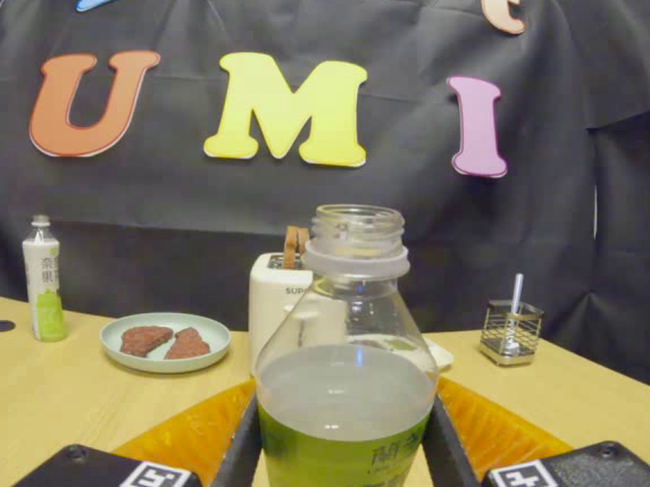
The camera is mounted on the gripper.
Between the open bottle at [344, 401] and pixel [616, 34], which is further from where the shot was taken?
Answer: Pixel [616, 34] sits farther back.
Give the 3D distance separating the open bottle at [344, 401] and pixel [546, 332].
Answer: About 97.5cm, straight-line.
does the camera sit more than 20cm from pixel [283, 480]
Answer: nope
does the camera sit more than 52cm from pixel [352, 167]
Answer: yep
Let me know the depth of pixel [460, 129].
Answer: It's 77.6cm away.
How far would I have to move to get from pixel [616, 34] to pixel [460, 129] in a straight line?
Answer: 72.7cm
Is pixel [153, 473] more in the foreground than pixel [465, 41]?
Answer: yep
